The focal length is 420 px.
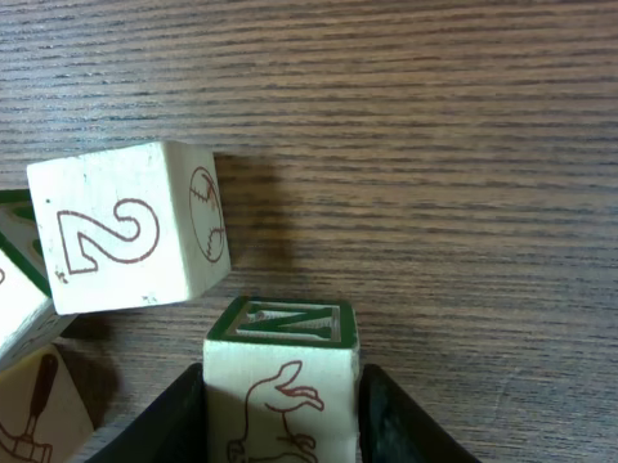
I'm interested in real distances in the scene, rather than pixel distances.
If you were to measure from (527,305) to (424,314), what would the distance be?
0.024m

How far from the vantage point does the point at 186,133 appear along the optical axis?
0.337 feet

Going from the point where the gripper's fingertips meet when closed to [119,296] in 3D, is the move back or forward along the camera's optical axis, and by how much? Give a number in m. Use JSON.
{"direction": "back", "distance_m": 0.017}

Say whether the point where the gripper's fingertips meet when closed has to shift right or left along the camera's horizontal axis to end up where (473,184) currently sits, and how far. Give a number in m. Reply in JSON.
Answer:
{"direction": "right", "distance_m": 0.044}

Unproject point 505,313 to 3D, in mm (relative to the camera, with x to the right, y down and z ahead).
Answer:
(47, 20, 103)

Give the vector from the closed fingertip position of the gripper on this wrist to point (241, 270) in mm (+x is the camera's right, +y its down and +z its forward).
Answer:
(-12, -25, 11)

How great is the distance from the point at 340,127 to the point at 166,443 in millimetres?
74

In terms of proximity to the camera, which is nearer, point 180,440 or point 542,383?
point 180,440

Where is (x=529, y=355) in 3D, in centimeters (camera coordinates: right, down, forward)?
(5.3, 3.0, 10.4)

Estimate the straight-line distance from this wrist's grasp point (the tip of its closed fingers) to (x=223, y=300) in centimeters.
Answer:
2.7

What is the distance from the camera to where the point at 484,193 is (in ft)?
0.327

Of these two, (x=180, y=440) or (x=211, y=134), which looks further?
(x=211, y=134)

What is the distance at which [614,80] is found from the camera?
0.310 feet

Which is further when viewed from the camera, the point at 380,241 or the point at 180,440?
the point at 380,241

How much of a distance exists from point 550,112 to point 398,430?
0.251 feet

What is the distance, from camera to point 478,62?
9.6 centimetres

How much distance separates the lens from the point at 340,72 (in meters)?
0.098

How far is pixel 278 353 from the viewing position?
0.076 meters

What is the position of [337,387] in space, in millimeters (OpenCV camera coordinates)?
(5, 28, 76)

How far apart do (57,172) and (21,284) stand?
2.4cm

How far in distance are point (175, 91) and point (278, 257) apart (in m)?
0.049

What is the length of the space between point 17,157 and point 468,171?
0.116 m

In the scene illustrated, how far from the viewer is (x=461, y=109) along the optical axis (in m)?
0.097

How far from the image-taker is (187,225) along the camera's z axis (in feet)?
0.253

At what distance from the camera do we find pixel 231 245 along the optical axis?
0.346 feet
